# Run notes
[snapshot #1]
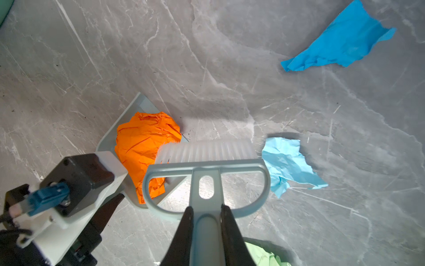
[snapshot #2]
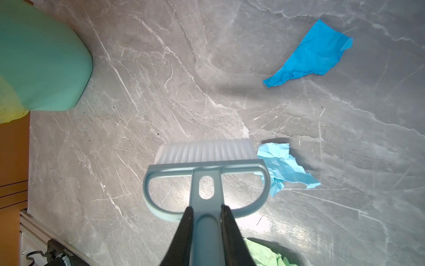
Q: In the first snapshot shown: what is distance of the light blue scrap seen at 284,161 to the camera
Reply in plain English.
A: Approximately 18.8 cm.
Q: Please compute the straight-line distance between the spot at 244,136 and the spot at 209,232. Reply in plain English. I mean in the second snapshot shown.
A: I get 18.4 cm.
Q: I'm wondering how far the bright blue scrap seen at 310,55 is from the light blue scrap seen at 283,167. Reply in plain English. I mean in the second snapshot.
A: It's about 14.8 cm.
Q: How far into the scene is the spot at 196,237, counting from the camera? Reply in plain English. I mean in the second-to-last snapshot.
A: I'd estimate 6.8 cm.
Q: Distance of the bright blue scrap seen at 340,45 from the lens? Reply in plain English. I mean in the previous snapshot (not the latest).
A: 17.3 cm, roughly.
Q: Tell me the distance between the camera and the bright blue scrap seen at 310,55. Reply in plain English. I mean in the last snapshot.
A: Its depth is about 20.1 cm.
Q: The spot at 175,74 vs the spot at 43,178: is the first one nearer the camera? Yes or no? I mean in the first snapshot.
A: Yes.
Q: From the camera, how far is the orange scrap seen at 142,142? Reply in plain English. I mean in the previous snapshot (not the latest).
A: The camera is 20.0 cm from the orange scrap seen at 142,142.
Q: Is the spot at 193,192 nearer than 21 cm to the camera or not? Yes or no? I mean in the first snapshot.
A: Yes.
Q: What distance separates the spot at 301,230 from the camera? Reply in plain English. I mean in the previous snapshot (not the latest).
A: It's roughly 20.6 cm from the lens.
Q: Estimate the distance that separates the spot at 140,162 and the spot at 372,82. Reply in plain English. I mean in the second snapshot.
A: ~39.5 cm
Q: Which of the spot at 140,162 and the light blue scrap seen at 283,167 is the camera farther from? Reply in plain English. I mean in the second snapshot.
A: The spot at 140,162.
